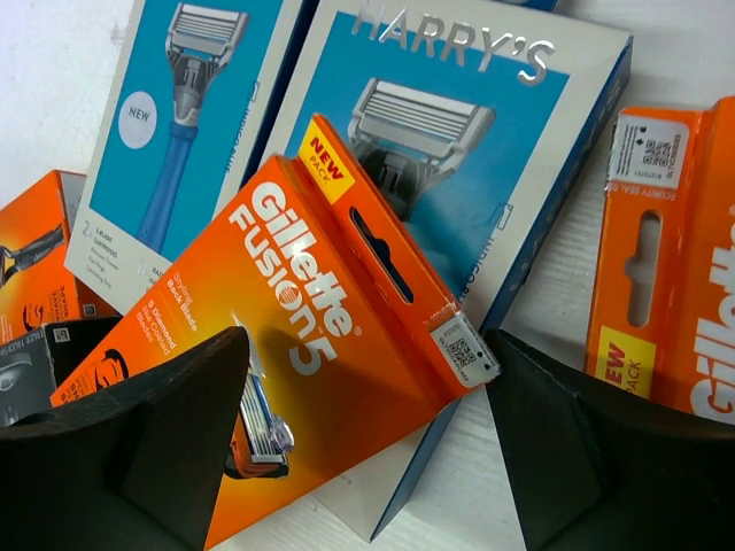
(1) Suppose a straight sweep across the picture passes the orange pack seen at (322, 276) and then the blue pack seen at (459, 149). Does it end on the left or right side? Answer in JSON.
Solution: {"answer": "right"}
(2) Would moving the blue pack seen at (459, 149) rightward in the camera view bring it horizontally closer to the orange pack seen at (322, 276)? Answer in JSON.
Solution: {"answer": "no"}
(3) With pixel rows counted downward from the top edge, which has the larger row number, the blue pack seen at (459, 149) or the orange pack seen at (322, 276)? Answer in JSON.
Solution: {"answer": "the orange pack"}
(4) Working up from the photo's lower edge, would the orange pack seen at (322, 276) be met sooner than the blue pack seen at (459, 149)? Answer in JSON.
Solution: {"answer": "yes"}
